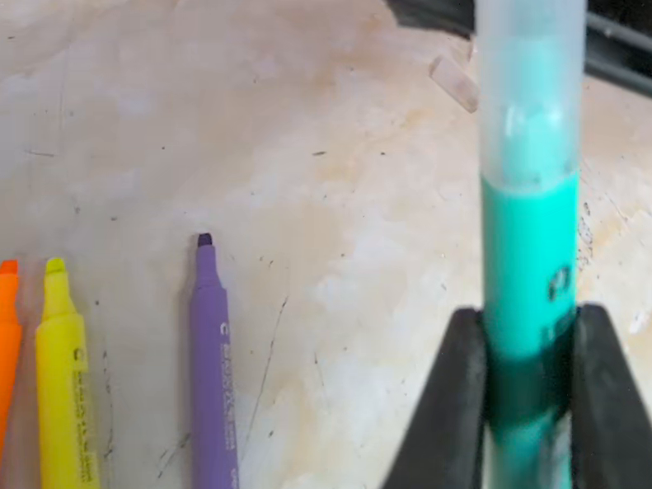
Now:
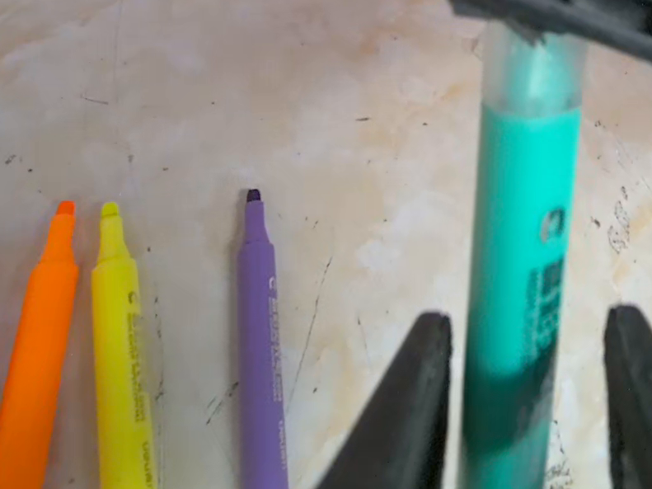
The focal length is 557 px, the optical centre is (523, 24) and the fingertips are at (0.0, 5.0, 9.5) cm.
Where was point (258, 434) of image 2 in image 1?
[210, 484]
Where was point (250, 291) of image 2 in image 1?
[201, 338]
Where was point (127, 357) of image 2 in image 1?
[73, 416]
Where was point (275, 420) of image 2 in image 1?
[228, 469]
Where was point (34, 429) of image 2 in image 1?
out of view
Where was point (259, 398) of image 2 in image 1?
[211, 448]
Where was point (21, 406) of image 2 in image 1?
out of view
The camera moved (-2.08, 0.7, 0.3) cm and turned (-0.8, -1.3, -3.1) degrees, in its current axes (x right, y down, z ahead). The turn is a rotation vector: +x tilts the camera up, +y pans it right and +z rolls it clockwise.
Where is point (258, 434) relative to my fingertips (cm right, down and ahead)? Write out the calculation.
In image 1: (210, 484)
Lens distortion: small
Without the rotation = (210, 484) rotated by (0.8, 1.3, 3.1) degrees = (206, 449)
Parallax in x = 206 - 258 = -52 px
Pixels from centre = 206 - 523 = -317 px
Depth = (focal length * move right - pixels from centre * move ahead) / parallax = (557 * (-2.08) - (-317) * 0.3) / (-52) = (-1158.56 - (-95.1)) / (-52) = -1063.46 / (-52) = 20.5 cm
Right of the camera ≈ -9.8 cm
Down from the camera ≈ 14.2 cm
Offset = (right, down, depth) - fingertips = (-9.8, 14.2, 20.5) - (0.0, 5.0, 9.5) = (-9.8, 9.2, 11.0) cm
Would closing now pinch that exact spot? no
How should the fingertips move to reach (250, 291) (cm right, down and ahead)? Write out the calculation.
In image 1: (201, 338)
Lens distortion: small
Without the rotation = (201, 338) rotated by (0.8, 1.3, 3.1) degrees = (204, 307)
Parallax in x = 204 - 250 = -46 px
Pixels from centre = 204 - 523 = -319 px
Depth = (focal length * move right - pixels from centre * move ahead) / parallax = (557 * (-2.08) - (-319) * 0.3) / (-46) = (-1158.56 - (-95.7)) / (-46) = -1062.86 / (-46) = 23.1 cm
Right of the camera ≈ -11.4 cm
Down from the camera ≈ 10.3 cm
Offset = (right, down, depth) - fingertips = (-11.4, 10.3, 23.1) - (0.0, 5.0, 9.5) = (-11.4, 5.3, 13.6) cm
Would closing now pinch that exact spot? no
